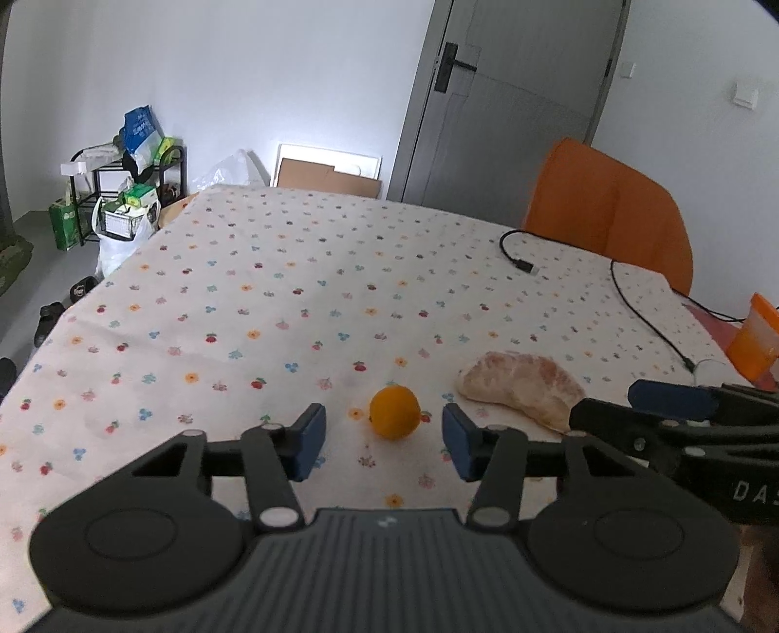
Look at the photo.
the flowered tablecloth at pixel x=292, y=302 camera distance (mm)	241
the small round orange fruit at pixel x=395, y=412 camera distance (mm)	164
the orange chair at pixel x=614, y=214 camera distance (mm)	652
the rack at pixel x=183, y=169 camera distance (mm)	1455
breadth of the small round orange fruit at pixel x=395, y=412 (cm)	2.5
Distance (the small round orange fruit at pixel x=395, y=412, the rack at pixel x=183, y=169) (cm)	182.1
